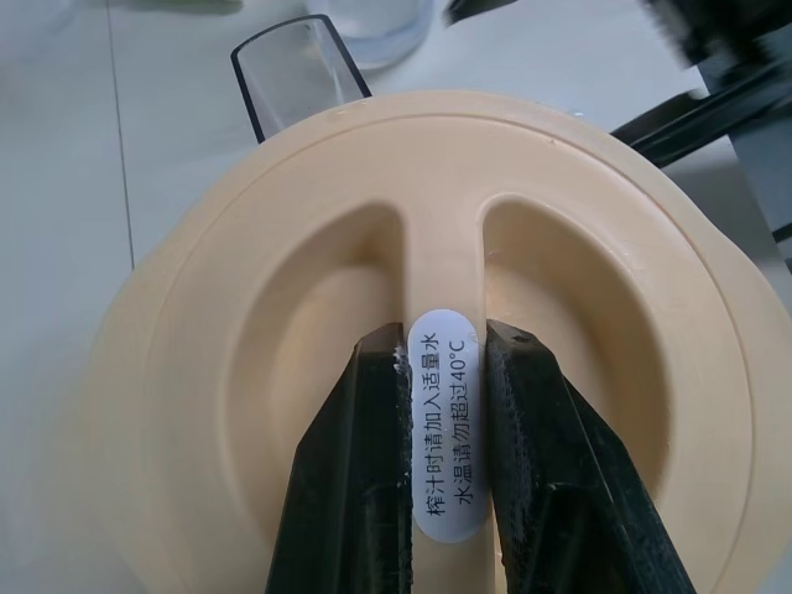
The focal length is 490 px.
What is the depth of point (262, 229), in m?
0.102
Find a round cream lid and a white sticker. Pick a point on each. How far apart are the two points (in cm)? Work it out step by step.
Round cream lid: at (391, 209), depth: about 10.2 cm
White sticker: at (449, 482), depth: about 8.1 cm
Offset in the image plane: about 5.0 cm
Depth offset = 10.2 - 8.1 = 2.1 cm
Straight-line distance = sqrt(offset in the image plane^2 + depth offset^2) = sqrt(5.0^2 + 2.1^2) = 5.4 cm
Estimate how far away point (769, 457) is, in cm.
9.0
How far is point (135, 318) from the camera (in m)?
0.097
